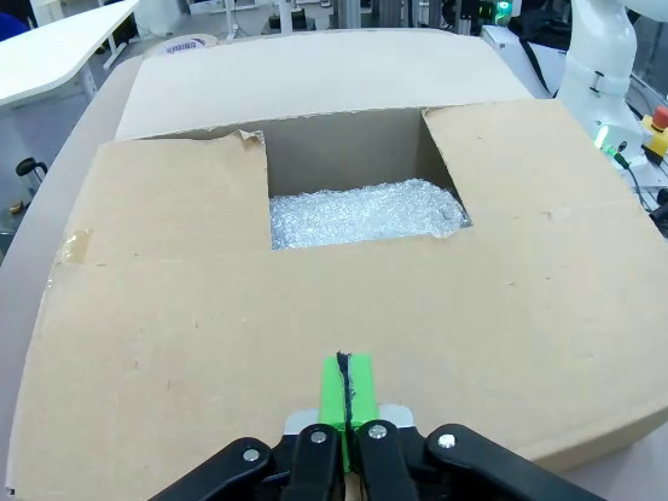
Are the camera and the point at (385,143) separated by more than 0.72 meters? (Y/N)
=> N
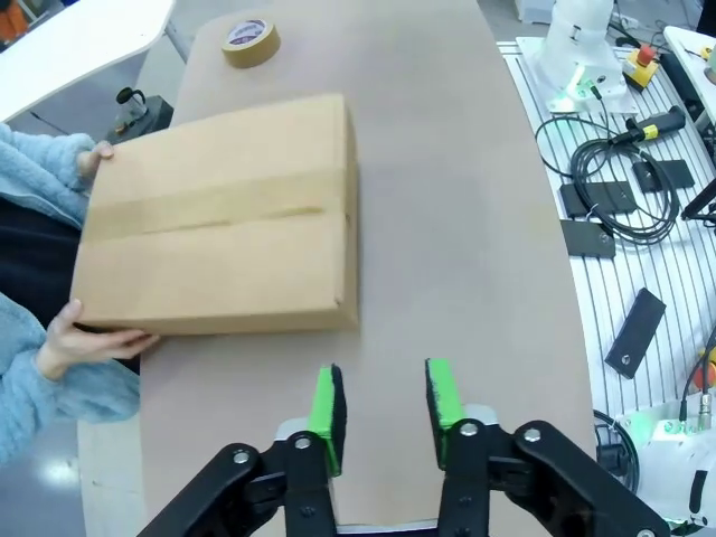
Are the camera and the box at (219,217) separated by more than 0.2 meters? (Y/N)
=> Y
